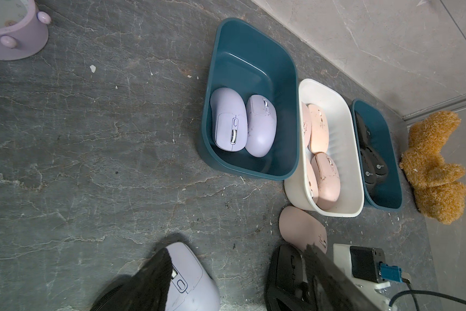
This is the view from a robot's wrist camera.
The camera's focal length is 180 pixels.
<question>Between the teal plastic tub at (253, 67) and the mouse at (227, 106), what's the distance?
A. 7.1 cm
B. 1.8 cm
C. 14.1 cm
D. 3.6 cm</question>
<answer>C</answer>
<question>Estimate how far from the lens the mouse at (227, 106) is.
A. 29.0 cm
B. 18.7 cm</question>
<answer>A</answer>
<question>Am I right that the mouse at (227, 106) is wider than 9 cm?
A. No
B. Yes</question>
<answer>A</answer>
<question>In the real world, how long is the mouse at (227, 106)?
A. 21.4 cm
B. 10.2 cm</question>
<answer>B</answer>
